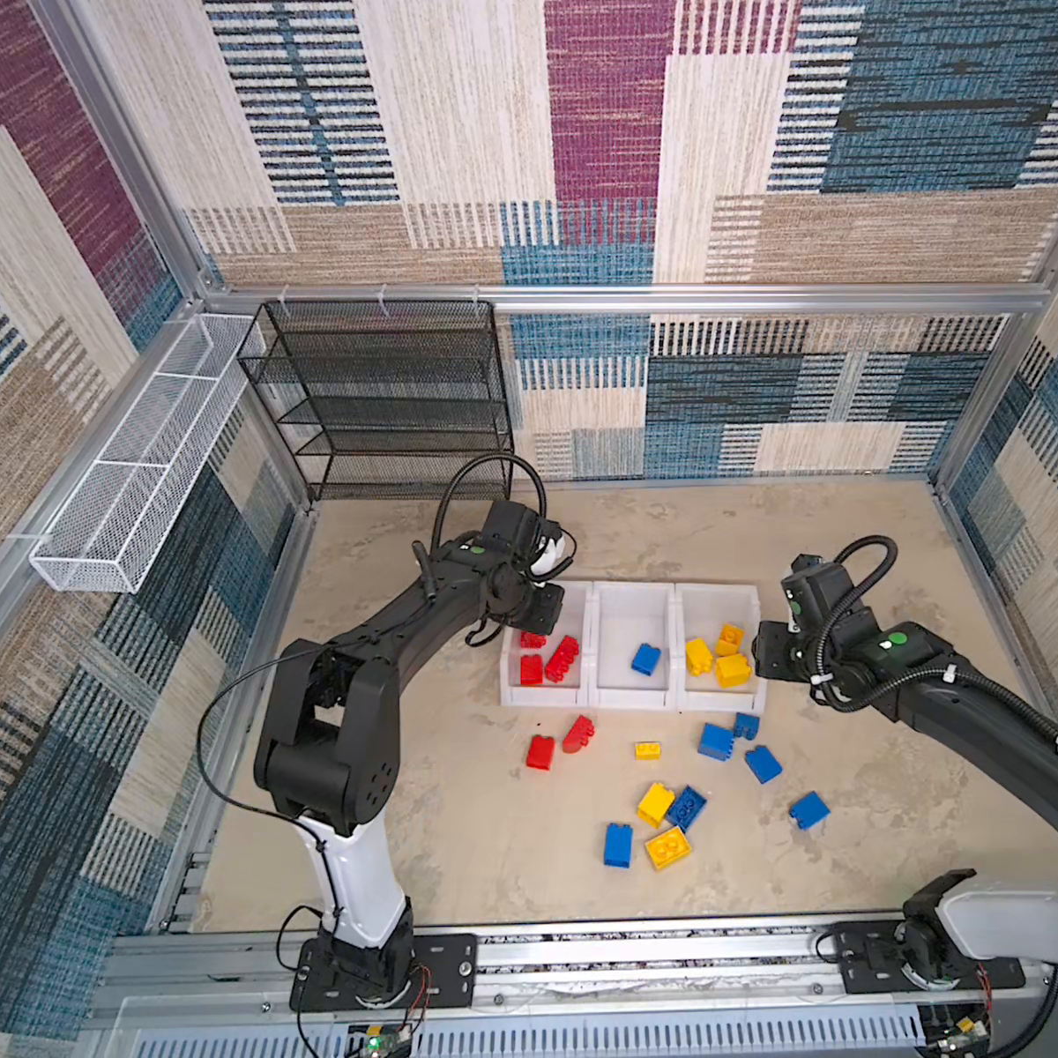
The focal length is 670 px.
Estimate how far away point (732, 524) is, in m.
1.187
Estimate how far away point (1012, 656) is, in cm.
105.3
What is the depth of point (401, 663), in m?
0.546
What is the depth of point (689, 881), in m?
0.813
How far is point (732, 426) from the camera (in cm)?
118.3
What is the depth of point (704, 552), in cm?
114.6
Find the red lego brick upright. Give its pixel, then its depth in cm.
(540, 751), 92.2 cm
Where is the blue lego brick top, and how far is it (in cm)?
(745, 725), 90.9 cm
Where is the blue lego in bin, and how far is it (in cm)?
(645, 659), 99.5 cm
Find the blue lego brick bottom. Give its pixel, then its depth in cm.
(684, 814), 84.5 cm
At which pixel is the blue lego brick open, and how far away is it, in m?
(715, 741), 0.899 m
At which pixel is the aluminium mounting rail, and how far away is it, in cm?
(754, 989), 73.9 cm
